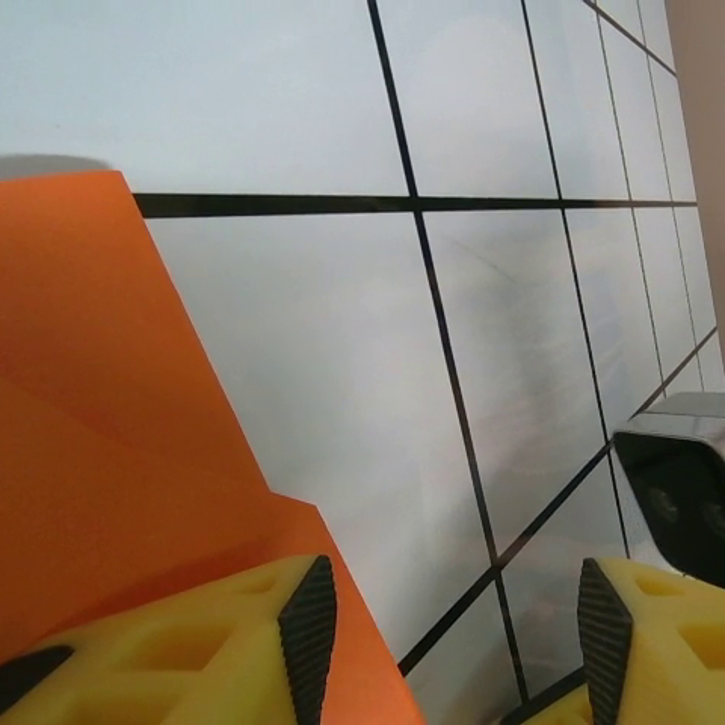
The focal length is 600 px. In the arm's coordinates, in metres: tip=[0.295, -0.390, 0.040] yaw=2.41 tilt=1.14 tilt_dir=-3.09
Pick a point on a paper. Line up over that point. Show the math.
Paper: pixel (86, 425)
Where the gripper would land: (311, 571)
Offset right in the image: about -0.046 m
Offset up in the image: about 0.022 m
Image right, in the arm's axes = (cos(yaw), sin(yaw)) = (cos(2.41), sin(2.41)) = (-0.744, 0.668)
Image up, in the arm's axes = (-sin(yaw), cos(yaw)) = (-0.668, -0.744)
Move = offset right * image right + offset up * image up = -0.046 * (-0.744, 0.668) + 0.022 * (-0.668, -0.744) = (0.020, -0.047) m
Target = tip + move = (0.295, -0.390) + (0.020, -0.047) = (0.315, -0.437) m
Distance to move = sqrt(0.020^2 + (-0.047)^2) = 0.051 m
Lined up to begin with (within 0.02 m)? 0.051 >= 0.02, so no
